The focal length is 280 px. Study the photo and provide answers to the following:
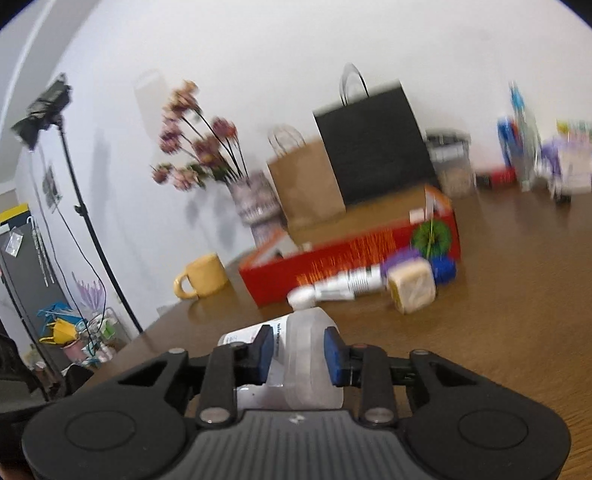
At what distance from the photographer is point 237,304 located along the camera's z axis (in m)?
0.502

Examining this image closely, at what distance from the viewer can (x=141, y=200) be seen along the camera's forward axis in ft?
3.864

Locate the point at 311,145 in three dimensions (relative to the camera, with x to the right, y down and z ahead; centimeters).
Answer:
(4.5, -27.2, 77.5)

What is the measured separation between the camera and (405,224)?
33.7cm

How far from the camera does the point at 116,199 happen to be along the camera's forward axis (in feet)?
4.097

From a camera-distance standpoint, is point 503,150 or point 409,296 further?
point 503,150

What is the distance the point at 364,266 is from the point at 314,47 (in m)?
0.726

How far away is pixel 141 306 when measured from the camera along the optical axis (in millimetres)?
1454

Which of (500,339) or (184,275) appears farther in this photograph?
(184,275)

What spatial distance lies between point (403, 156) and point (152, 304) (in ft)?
4.713

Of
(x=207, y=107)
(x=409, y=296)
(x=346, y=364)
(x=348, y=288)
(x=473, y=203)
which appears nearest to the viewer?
(x=346, y=364)

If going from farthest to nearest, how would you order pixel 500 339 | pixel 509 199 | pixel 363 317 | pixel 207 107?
1. pixel 207 107
2. pixel 509 199
3. pixel 363 317
4. pixel 500 339

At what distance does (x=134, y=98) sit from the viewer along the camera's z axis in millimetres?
1010

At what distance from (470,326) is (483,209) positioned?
1.207 ft

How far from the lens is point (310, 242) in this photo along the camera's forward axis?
0.625m

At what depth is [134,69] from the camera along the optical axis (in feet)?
3.150

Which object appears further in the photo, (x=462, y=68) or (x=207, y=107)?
(x=207, y=107)

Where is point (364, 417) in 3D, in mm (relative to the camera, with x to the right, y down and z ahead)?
(16, 40, 53)

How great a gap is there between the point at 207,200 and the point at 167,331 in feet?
2.096

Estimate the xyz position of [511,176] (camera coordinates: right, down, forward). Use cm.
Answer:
(55.2, -18.1, 55.2)

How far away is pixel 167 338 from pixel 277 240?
295 mm

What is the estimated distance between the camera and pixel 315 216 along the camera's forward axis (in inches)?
32.23

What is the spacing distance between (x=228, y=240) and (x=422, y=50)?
37.51 inches
